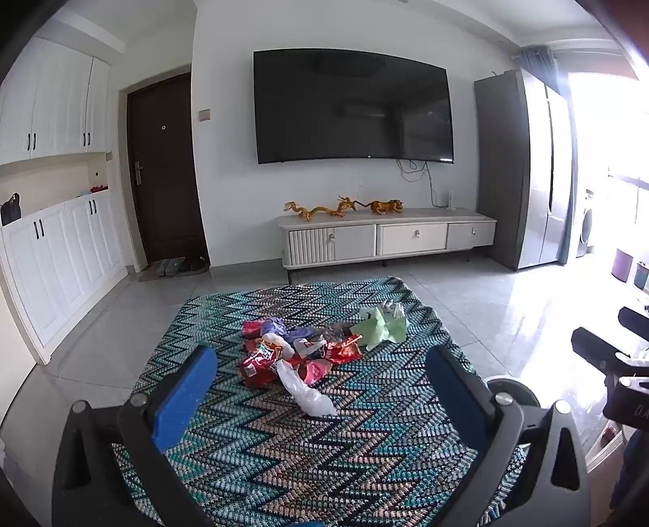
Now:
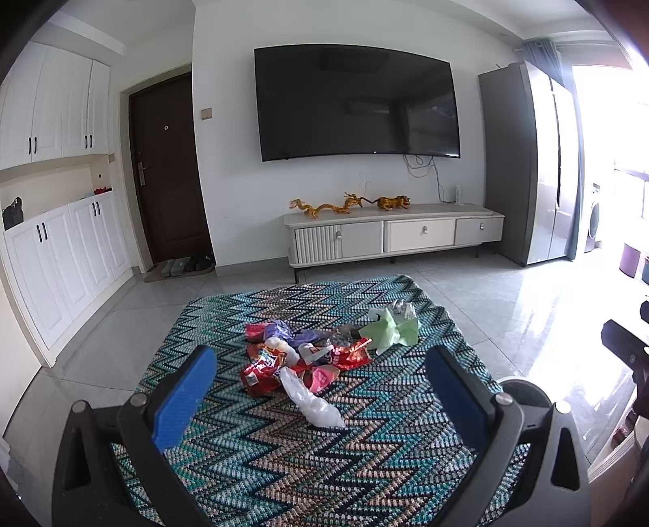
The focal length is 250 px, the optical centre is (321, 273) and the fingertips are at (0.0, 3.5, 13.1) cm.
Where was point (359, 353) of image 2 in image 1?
[351, 348]
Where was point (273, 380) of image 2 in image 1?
[270, 372]
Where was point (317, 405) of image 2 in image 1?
[311, 395]
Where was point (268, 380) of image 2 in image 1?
[265, 372]
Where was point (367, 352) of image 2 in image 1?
[357, 347]
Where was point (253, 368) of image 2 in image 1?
[251, 360]
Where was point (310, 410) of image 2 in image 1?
[305, 400]
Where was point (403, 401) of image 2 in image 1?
[391, 394]
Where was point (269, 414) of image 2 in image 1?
[265, 405]
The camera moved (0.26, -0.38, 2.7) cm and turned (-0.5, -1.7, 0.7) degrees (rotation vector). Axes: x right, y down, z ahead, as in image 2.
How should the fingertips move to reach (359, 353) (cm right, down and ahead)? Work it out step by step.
Same point in image 1: (351, 348)
Lens distortion: small
Corrected for the turn = (351, 348) rotated by (0.5, 1.7, -0.7) degrees = (359, 346)
Disparity in y = 346 - 353 = -7 px, too small to triangulate
Estimated depth ~ 36.0 cm
Right of the camera ~ 5.9 cm
Down from the camera ~ 12.2 cm
Offset = (right, down, depth) - fingertips = (5.9, 12.2, 36.0) - (0.0, 3.5, 13.1) = (5.9, 8.7, 22.9) cm
Between the fingers? no
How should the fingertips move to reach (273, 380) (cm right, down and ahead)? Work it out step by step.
Same point in image 1: (270, 372)
Lens distortion: too large to triangulate
Estimated depth ~ 30.6 cm
Right of the camera ~ -6.3 cm
Down from the camera ~ 14.3 cm
Offset = (right, down, depth) - fingertips = (-6.3, 14.3, 30.6) - (0.0, 3.5, 13.1) = (-6.3, 10.8, 17.5) cm
Between the fingers? no
